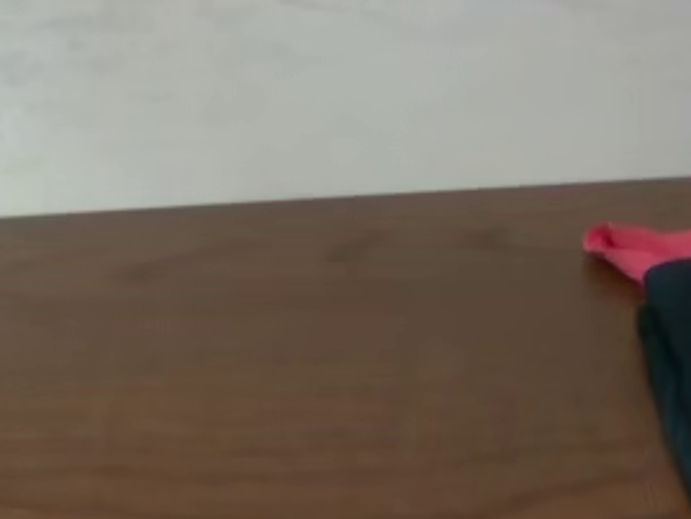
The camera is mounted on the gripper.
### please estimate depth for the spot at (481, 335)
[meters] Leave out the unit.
0.449

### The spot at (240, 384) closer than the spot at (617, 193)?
Yes

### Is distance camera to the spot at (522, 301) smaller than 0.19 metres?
No

